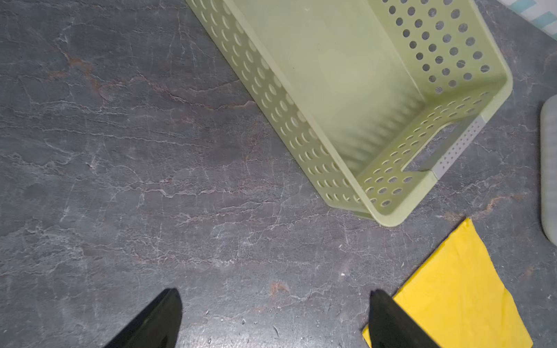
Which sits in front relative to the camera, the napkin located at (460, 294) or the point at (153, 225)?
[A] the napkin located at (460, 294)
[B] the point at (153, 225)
B

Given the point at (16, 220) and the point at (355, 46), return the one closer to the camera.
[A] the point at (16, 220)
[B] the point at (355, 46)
A

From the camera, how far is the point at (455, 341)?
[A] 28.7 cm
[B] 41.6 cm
A

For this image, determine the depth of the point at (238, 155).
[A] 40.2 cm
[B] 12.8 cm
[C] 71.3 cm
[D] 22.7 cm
D

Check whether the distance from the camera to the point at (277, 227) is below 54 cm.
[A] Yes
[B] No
A

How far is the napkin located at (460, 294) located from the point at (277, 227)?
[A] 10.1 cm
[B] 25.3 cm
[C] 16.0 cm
B

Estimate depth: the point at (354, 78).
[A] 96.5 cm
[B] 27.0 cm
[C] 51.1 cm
B

